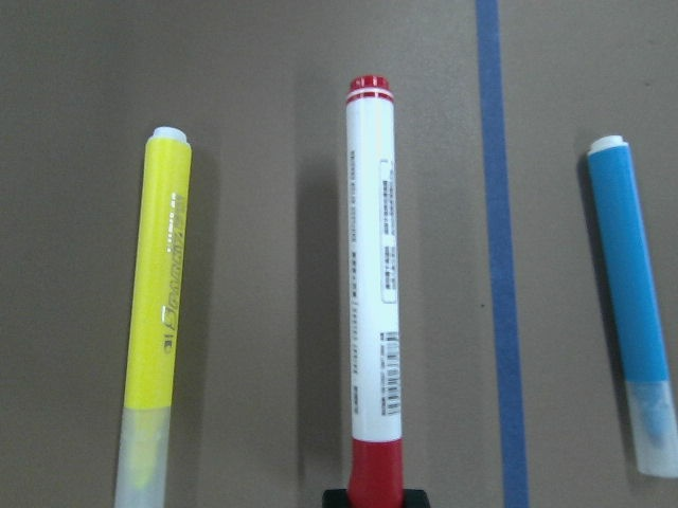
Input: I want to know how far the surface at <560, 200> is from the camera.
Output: The surface at <560, 200> lies at roughly 0.207 meters from the camera.
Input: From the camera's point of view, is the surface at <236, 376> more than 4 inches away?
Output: yes
